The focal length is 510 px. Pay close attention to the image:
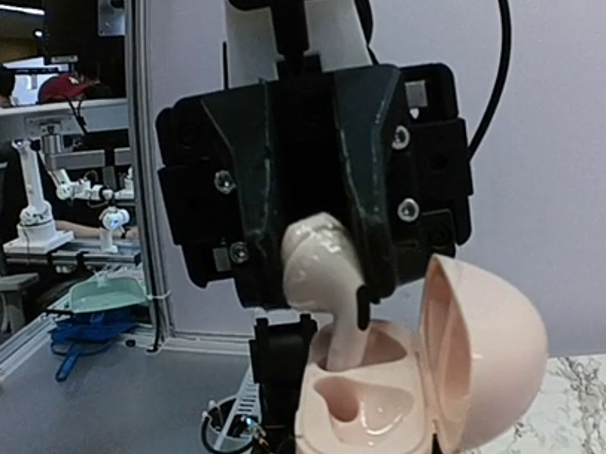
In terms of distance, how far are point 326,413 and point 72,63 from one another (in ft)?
2.998

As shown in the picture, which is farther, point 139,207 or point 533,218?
point 139,207

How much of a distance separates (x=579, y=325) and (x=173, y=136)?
0.801 metres

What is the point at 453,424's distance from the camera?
6.9cm

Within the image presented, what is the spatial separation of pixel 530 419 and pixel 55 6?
3.193 feet

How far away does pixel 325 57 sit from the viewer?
16.6 cm

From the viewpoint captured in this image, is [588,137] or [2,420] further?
[588,137]

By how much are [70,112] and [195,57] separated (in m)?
0.287

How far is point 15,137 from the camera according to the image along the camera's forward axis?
0.849 meters

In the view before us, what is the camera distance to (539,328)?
72 mm

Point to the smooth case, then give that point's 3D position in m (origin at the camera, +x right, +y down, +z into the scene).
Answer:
[359,433], at (0.008, 0.031, 0.072)

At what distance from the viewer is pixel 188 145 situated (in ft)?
0.516

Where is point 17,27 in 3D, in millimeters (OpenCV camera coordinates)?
(-2704, -1785, 4031)

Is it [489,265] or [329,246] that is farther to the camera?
[489,265]

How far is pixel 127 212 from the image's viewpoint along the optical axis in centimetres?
123.2

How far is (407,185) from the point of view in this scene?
6.18 inches

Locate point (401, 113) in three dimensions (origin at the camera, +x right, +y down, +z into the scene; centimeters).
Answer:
(2.7, -3.1, 13.7)

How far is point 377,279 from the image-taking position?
0.089 meters
